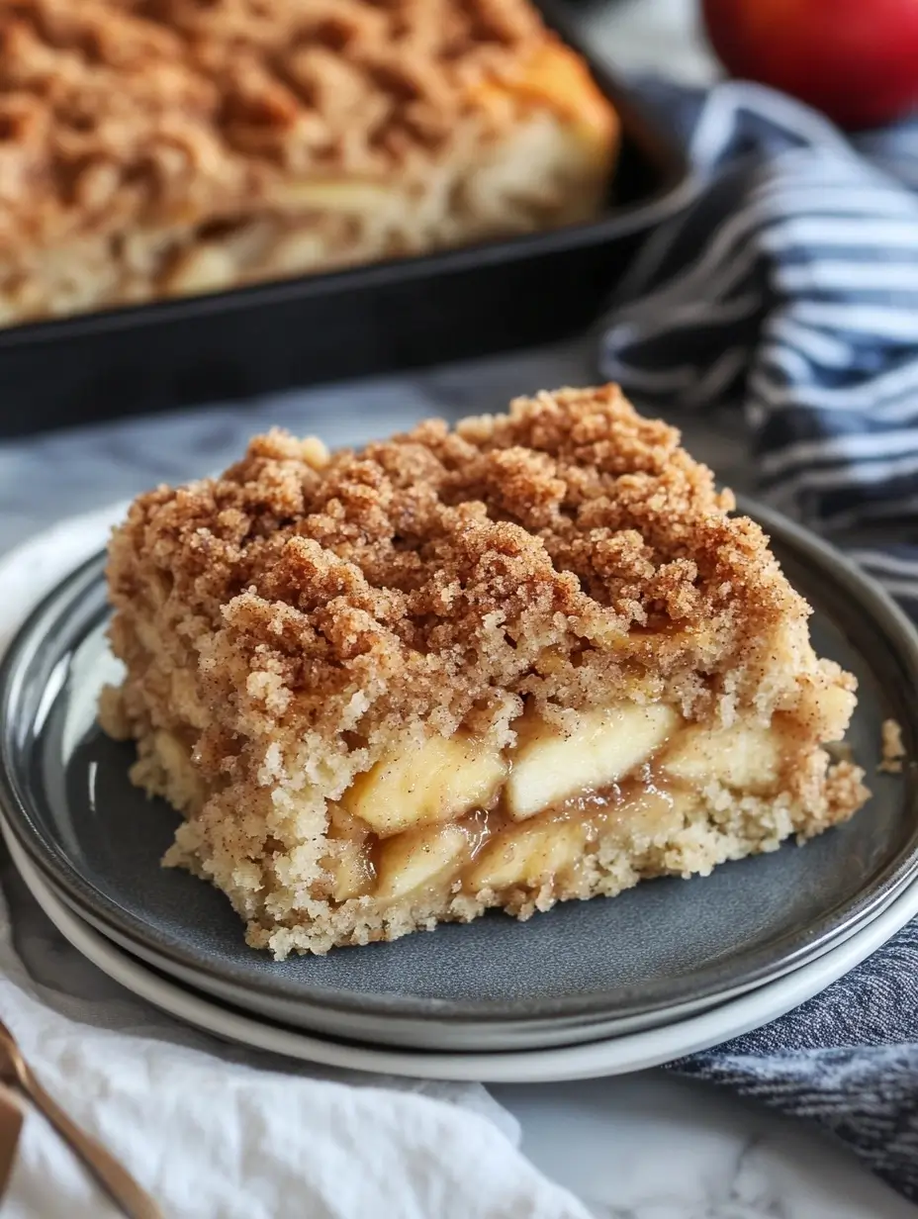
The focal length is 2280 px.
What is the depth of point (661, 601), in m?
0.32
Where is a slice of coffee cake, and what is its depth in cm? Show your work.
Position in the image: (468, 673)
Opposite edges: (109, 692), (853, 679)
Span in the image = √((853 − 109)² + (692 − 679)²) = 744 px
Physical span ≈ 10.5 cm
Depth = focal length × physical span ÷ span in the image = 2280 × 10.5 ÷ 744 = 32.2 cm
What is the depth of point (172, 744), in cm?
33.8
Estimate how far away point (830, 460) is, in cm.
40.4
